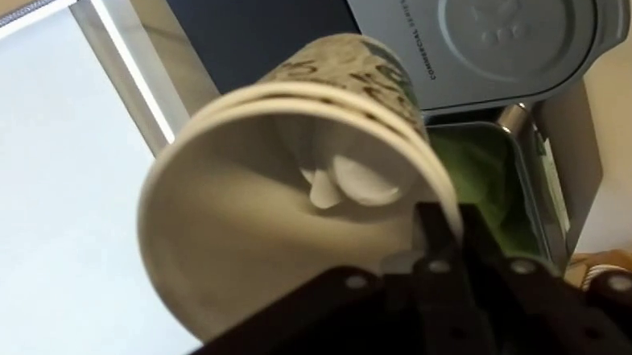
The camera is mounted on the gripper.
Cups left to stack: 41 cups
[request] Depth reading at the paper cups at (273, 222)? A rough figure will do. Reply in plain English.
[reply] It's 21 centimetres away.
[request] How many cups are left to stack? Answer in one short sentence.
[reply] There are 41 cups left to stack.
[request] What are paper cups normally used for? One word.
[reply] Drinking
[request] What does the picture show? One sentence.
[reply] A black gripper is at the open end of stacked, patterned paper cups, with a grey lidded container and a green-filled tray behind them.
[request] How much farther off is pixel (27, 341) than pixel (510, 178)? A rough figure will do. Reply in plain English.
[reply] Around 25 centimetres, I think.
[request] Compared with pixel (59, 265), is pixel (562, 126) closer to the camera? True or false?
[reply] True.
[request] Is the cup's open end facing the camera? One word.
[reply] Yes
